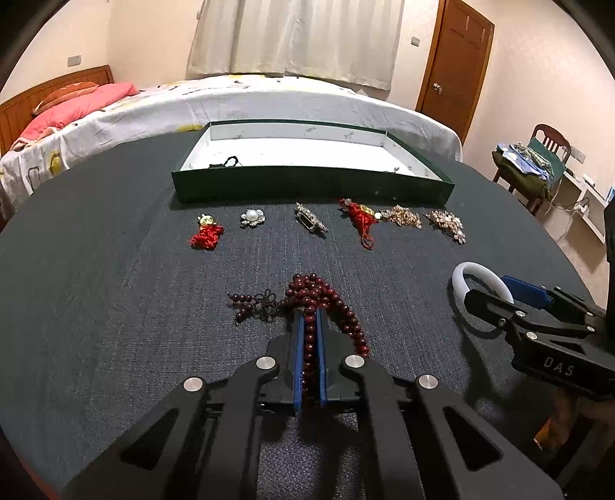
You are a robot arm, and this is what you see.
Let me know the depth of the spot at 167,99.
0.445 metres or so.
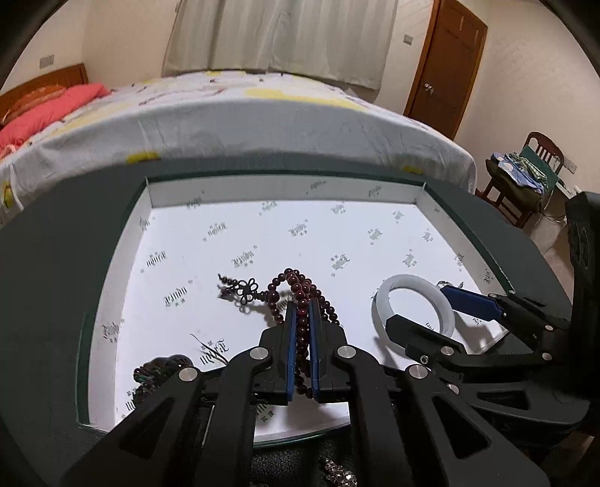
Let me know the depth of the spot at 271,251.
0.182 metres or so.
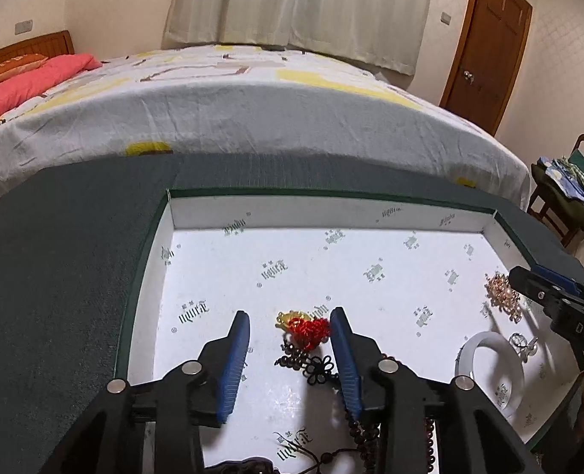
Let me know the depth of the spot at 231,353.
0.088 metres or so.
